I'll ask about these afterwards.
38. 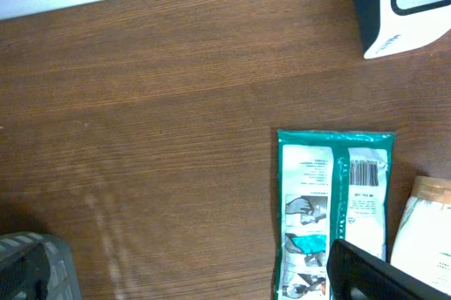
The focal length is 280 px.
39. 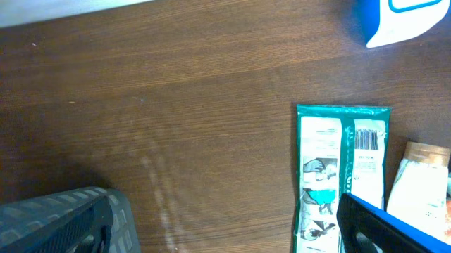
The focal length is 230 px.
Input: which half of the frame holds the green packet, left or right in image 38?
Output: Right
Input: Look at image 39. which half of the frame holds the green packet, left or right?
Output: Right
